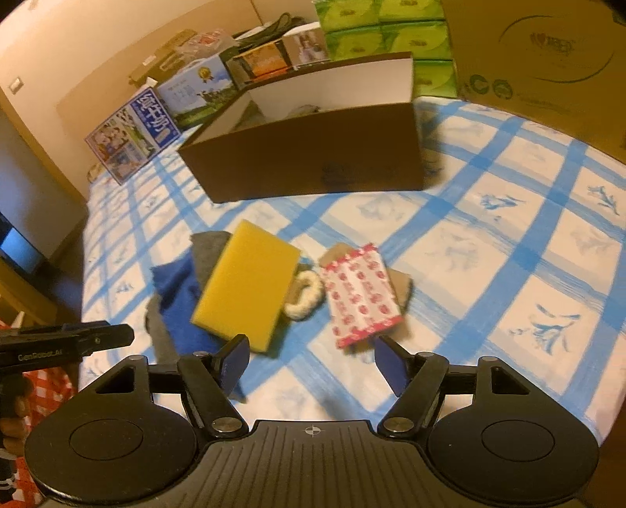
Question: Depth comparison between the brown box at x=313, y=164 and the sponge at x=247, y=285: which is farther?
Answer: When the brown box at x=313, y=164 and the sponge at x=247, y=285 are compared by camera distance, the farther is the brown box.

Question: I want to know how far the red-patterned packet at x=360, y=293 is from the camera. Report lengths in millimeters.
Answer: Relative to the camera, the red-patterned packet at x=360, y=293 sits at a depth of 246 millimeters.

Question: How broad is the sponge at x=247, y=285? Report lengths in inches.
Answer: The sponge at x=247, y=285 has a width of 3 inches.

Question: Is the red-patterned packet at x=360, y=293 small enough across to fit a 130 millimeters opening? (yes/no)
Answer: yes

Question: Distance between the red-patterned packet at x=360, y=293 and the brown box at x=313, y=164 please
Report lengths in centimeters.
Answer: Going straight from the red-patterned packet at x=360, y=293 to the brown box at x=313, y=164 covers 18 centimeters.

